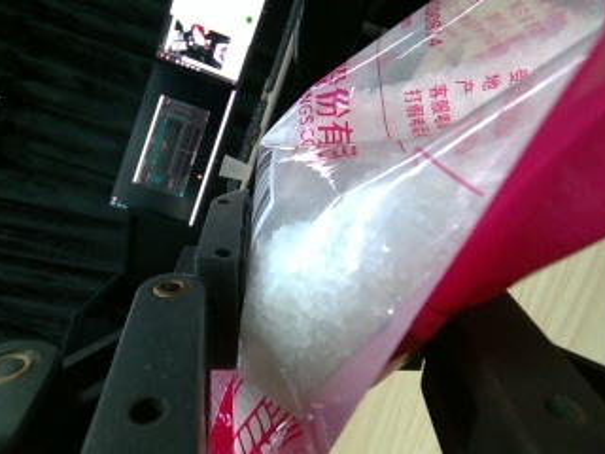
Euclidean distance the bag at (399,235) to pixel (48,72) (m) ... 2.30
viewer distance to pixel (475,192) (m) ... 0.06
depth of the bag at (399,235) (m) ... 0.07
camera depth of pixel (48,72) (m) ... 1.86
estimated 3D distance, pixel (549,243) to pixel (140,89) (m) ... 2.16
line length pixel (78,97) to pixel (33,279) (m) ... 0.94
